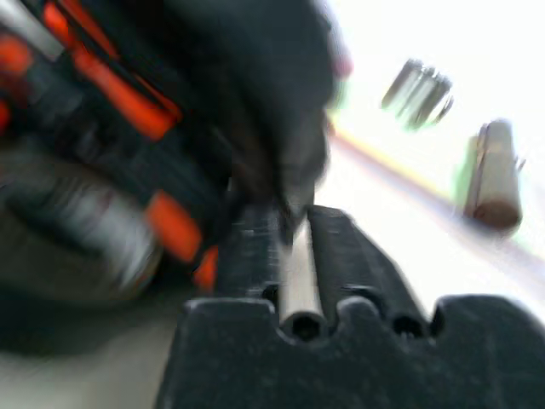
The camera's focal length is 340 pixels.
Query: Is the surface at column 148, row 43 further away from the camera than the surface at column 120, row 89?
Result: no
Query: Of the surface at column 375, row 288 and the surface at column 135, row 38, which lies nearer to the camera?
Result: surface at column 375, row 288
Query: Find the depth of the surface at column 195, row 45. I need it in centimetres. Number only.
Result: 11.0
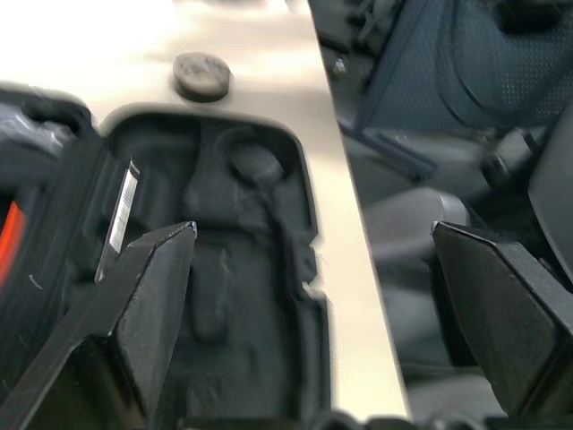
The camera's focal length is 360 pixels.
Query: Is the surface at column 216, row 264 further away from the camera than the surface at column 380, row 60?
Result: no
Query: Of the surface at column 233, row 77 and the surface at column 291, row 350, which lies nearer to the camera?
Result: surface at column 291, row 350
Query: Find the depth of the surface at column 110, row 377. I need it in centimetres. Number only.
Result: 6.0
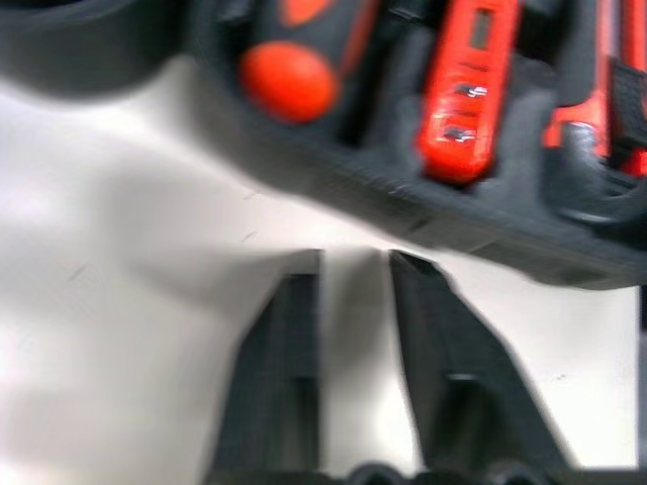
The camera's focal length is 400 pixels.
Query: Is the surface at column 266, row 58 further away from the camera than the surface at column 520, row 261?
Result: no
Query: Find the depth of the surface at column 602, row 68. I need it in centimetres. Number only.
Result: 10.6
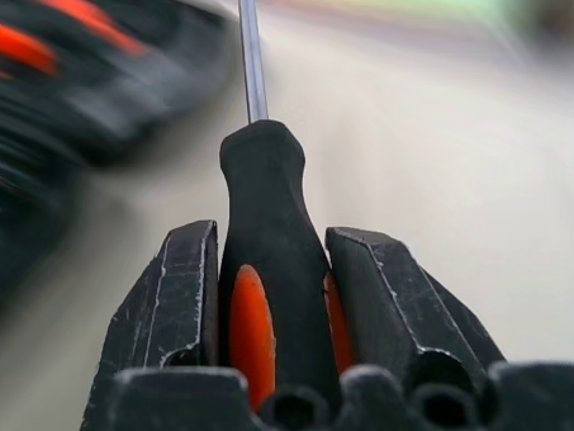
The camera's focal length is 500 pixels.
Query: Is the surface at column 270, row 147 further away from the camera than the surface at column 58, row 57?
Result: no
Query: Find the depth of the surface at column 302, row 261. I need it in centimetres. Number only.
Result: 9.7
